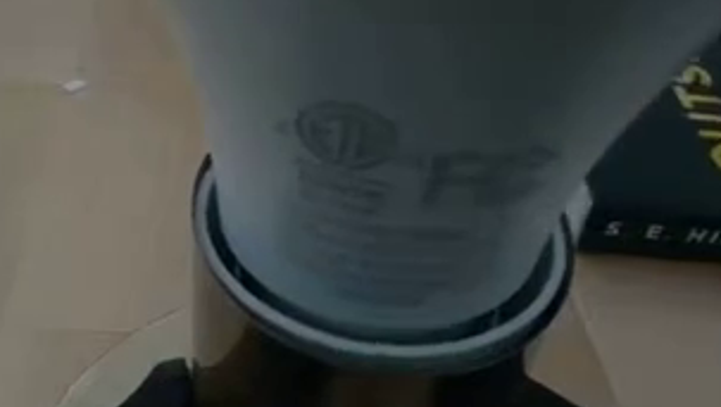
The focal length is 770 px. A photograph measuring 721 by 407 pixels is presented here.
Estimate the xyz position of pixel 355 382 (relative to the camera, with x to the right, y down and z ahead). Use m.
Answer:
(-0.001, 0.018, 0.076)

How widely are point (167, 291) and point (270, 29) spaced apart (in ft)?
0.399

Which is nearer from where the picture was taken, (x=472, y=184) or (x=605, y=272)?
(x=472, y=184)

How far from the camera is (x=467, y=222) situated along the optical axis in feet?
0.224

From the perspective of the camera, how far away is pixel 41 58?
23.3 centimetres

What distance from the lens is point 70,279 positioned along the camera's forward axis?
166 mm

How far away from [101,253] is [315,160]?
0.408 ft

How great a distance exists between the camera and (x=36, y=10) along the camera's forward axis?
255mm

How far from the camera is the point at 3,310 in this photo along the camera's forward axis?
0.513 ft

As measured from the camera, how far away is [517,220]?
0.071 meters

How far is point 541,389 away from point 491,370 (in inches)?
0.88

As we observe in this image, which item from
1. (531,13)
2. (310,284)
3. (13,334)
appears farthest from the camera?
(13,334)

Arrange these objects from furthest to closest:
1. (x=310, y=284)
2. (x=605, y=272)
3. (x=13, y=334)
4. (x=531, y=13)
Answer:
(x=605, y=272) → (x=13, y=334) → (x=310, y=284) → (x=531, y=13)

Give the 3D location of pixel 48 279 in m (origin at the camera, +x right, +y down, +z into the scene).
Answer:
(-0.070, 0.017, 0.165)

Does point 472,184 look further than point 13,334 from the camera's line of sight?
No

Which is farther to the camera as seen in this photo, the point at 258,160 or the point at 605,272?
the point at 605,272

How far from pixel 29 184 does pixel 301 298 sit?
138 mm

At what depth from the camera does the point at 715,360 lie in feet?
0.580

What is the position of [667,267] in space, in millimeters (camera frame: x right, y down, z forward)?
(75, 16, 200)

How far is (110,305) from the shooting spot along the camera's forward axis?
0.532ft

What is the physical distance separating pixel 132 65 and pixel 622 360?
16.2 centimetres

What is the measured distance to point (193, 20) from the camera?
61 mm

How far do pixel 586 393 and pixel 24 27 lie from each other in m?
0.202
